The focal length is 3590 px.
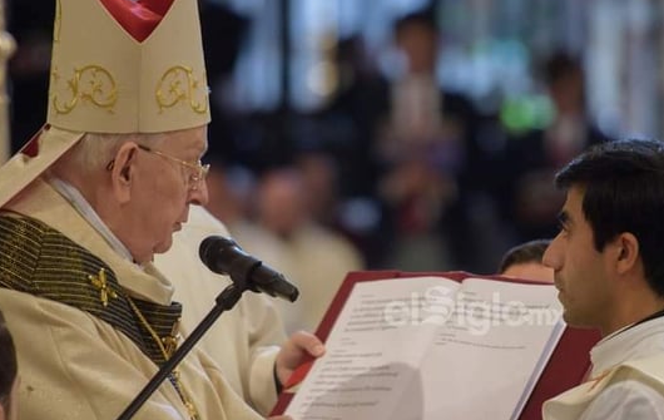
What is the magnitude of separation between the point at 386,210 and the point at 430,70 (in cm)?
72

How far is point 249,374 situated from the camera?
8.44m

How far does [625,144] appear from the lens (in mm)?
6788

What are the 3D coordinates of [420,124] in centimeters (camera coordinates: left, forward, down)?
(-44, 1773, -42)

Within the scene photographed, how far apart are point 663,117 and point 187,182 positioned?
12.5 metres

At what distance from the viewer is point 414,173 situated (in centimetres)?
1743

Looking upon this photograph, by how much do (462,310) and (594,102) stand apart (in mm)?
12363

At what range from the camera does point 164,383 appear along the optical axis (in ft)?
22.9

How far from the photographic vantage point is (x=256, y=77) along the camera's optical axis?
63.3 ft

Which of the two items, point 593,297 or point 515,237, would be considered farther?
point 515,237

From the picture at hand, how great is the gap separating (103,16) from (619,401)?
4.44 feet

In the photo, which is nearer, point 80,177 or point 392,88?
point 80,177

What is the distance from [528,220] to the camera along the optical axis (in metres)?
17.3

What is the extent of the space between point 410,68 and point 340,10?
5.40 ft

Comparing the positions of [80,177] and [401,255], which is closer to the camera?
[80,177]

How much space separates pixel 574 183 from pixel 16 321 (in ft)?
3.55

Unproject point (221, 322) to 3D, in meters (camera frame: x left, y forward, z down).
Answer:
(0.26, 8.48, 0.27)

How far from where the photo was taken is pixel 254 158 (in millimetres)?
18455

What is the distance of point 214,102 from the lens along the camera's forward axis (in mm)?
17535

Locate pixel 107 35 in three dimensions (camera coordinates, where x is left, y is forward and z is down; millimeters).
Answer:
(442, 7072, -342)

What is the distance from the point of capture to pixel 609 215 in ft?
21.8
